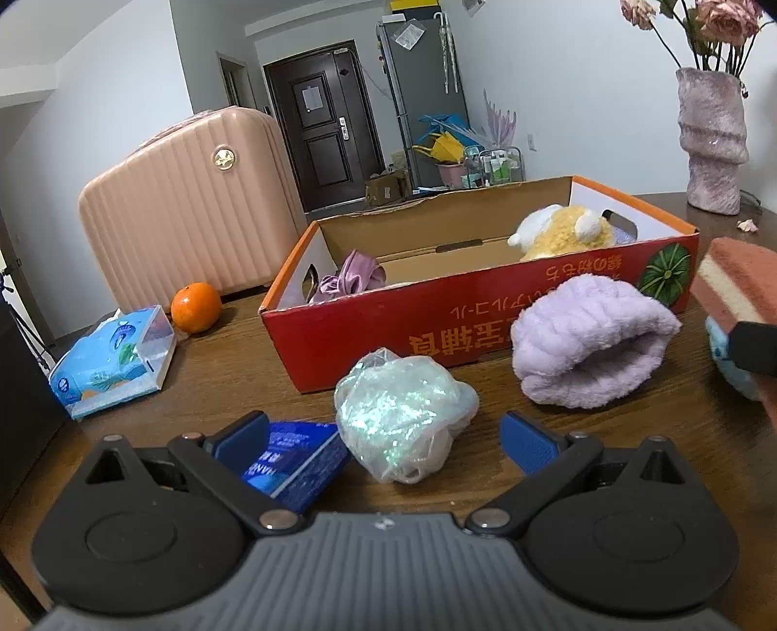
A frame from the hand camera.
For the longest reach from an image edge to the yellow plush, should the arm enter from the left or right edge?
left

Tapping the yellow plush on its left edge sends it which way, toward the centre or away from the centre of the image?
away from the centre

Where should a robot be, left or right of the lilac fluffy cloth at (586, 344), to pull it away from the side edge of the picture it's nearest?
left

